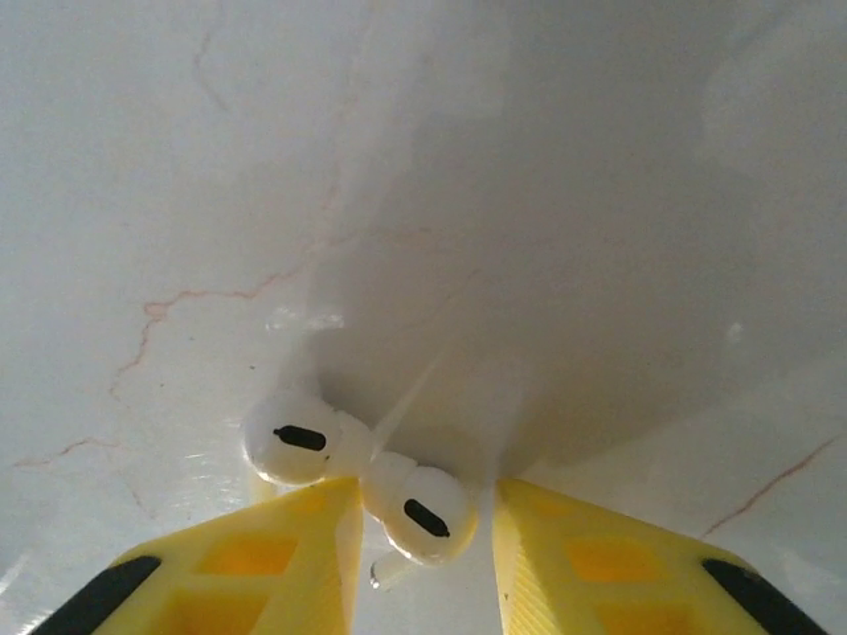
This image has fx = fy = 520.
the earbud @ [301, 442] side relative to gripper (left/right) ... left
